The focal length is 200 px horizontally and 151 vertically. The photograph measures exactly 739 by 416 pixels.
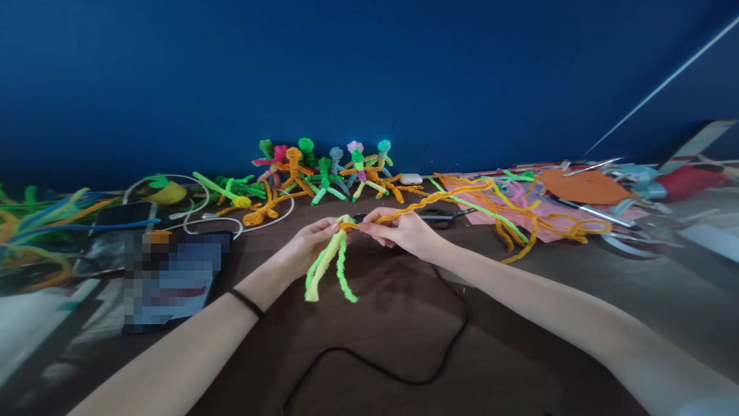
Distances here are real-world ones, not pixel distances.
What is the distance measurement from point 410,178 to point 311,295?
1.257 ft

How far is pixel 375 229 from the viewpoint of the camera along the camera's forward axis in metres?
0.238

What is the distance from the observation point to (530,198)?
0.436 m

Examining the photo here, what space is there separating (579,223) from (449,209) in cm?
19.3

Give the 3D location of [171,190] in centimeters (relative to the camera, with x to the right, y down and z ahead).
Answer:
(-36.7, -4.3, 35.7)

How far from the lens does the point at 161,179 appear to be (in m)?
0.346

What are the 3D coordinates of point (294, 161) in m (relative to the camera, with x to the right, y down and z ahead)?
(-0.143, -0.118, 0.373)

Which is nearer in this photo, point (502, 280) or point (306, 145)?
point (502, 280)

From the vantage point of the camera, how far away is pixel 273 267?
22.6 cm

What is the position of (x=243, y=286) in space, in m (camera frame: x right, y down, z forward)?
(-0.139, 0.115, 0.212)

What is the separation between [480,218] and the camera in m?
0.384

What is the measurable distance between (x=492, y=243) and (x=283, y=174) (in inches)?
17.57

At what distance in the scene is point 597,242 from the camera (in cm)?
34.5

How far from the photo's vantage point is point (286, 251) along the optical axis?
0.779 feet

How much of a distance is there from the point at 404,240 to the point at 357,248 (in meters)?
0.115

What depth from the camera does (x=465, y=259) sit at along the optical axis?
0.718 ft

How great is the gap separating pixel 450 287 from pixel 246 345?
0.838 ft

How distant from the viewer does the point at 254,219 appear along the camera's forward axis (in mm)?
338

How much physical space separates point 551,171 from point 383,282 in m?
0.550
